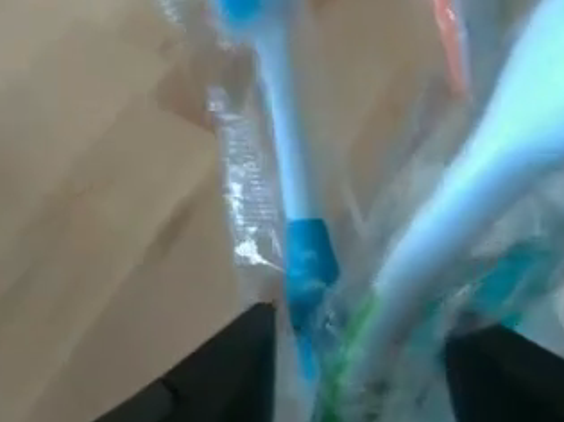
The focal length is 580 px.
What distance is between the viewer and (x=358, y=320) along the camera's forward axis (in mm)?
97

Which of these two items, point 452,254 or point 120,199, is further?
point 120,199

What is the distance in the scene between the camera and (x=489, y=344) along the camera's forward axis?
84mm

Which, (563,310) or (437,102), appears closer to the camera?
(563,310)

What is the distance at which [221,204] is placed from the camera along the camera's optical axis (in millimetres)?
217

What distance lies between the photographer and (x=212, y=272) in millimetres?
204

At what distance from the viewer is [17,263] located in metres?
0.201

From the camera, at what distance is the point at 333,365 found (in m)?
0.101

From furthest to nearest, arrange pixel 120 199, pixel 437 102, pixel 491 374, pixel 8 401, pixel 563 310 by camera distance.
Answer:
pixel 437 102 → pixel 120 199 → pixel 8 401 → pixel 563 310 → pixel 491 374

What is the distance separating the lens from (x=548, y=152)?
7.1 centimetres

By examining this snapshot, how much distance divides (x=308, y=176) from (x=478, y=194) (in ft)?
0.099

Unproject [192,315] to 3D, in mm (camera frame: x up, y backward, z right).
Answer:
(-35, -195, -30)

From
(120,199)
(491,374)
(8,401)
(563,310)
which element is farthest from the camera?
(120,199)

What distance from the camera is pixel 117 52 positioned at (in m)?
0.249

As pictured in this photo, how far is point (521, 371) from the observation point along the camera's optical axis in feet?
0.245

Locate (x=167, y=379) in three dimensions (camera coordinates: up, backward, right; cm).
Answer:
(-2.2, -7.4, -1.5)

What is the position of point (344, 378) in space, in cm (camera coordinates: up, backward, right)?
(-3.0, -10.1, 1.1)

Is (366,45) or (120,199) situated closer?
(120,199)

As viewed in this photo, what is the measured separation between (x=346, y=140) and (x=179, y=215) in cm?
7.3

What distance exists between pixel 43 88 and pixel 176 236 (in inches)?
3.42

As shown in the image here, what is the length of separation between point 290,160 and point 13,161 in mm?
161

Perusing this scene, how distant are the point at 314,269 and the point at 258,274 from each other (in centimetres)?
10.6

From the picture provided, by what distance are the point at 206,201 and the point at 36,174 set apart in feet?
0.209
